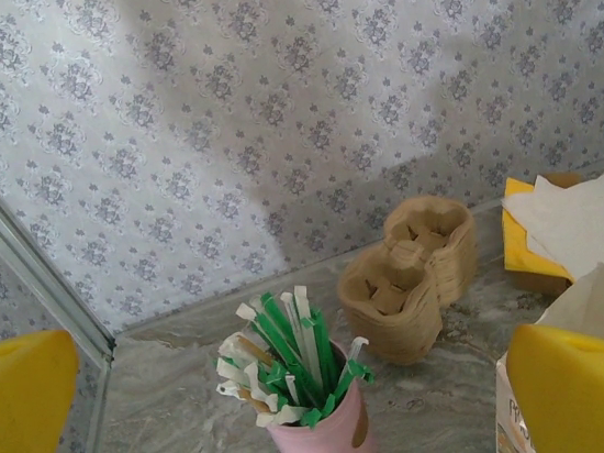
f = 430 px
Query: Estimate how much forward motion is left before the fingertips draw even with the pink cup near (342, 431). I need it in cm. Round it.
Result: Around 20 centimeters to go.
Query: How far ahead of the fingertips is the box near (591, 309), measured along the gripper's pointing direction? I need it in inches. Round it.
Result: Something like 7 inches.
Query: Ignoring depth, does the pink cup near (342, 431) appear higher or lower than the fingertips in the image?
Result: The pink cup near (342, 431) is lower in the image.
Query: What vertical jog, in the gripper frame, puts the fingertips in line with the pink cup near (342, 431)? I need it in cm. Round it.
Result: The gripper should go 31 centimeters down.
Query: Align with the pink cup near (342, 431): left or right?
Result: Should be right.
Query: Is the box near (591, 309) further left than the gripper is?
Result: No
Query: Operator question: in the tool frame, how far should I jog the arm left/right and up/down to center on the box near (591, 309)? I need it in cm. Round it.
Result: Move the gripper 23 centimeters right and 14 centimeters down.
